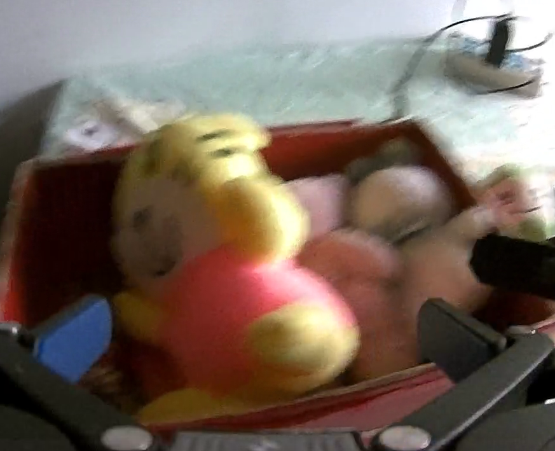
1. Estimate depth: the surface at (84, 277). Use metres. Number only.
0.357
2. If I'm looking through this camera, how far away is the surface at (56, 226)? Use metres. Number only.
0.320
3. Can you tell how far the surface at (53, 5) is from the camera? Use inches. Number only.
21.5
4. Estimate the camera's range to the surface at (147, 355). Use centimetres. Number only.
27.6
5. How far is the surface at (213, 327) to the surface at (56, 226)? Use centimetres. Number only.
17.3
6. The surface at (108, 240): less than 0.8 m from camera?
Yes
